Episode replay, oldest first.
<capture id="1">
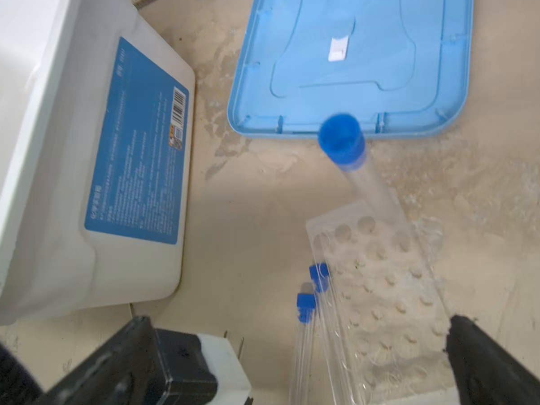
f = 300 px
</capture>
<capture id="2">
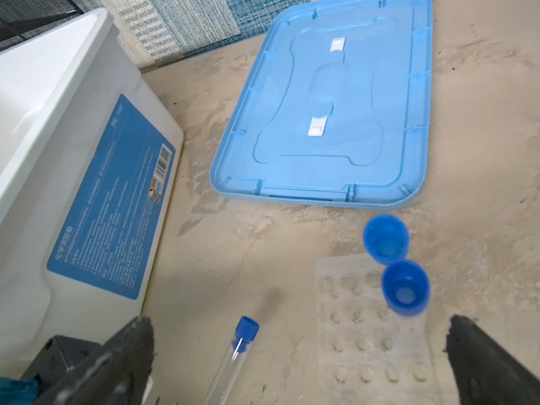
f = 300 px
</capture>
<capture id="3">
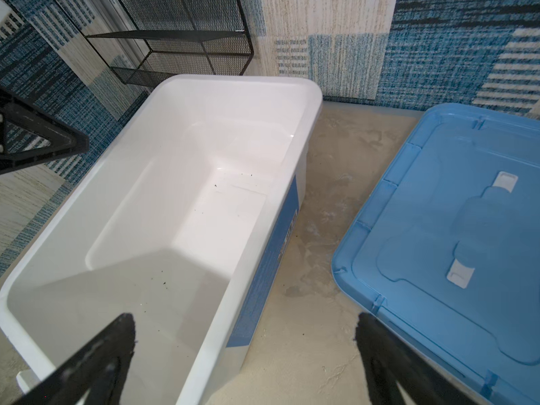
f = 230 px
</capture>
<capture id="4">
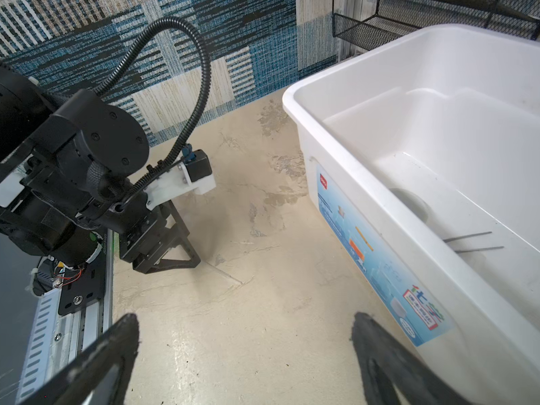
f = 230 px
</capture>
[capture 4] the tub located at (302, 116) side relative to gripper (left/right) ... right
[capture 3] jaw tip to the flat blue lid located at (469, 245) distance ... 324 mm
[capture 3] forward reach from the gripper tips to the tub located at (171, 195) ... 293 mm
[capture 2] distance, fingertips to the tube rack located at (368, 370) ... 171 mm
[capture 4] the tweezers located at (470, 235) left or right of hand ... right
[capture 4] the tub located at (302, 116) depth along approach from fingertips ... 188 mm
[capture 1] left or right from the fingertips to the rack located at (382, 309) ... right
